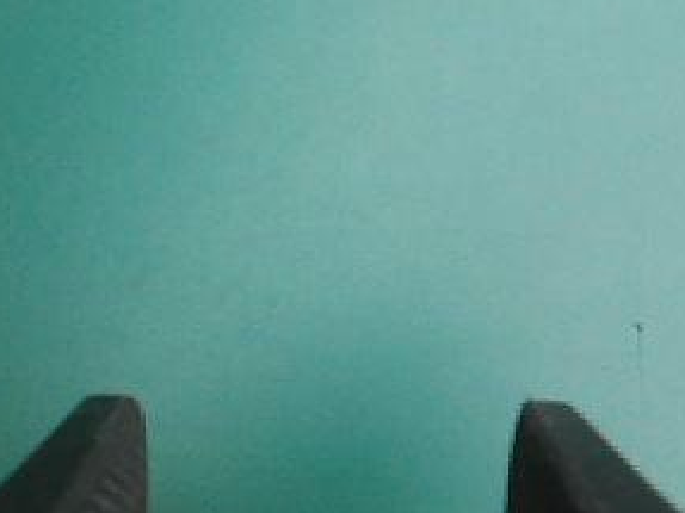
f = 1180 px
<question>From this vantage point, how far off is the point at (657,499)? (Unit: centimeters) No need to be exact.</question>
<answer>10 centimeters</answer>
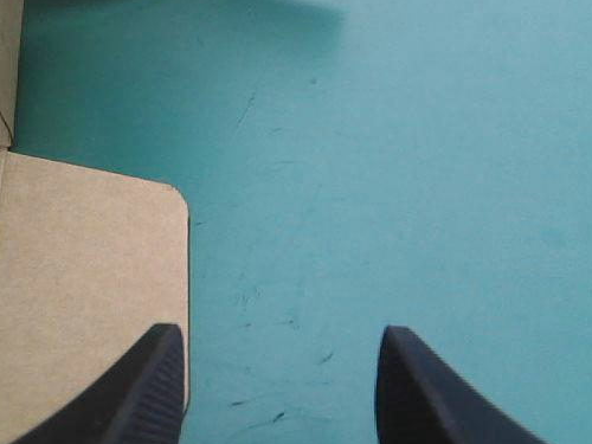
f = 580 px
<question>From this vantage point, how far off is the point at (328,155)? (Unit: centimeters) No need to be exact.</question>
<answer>31 centimeters</answer>
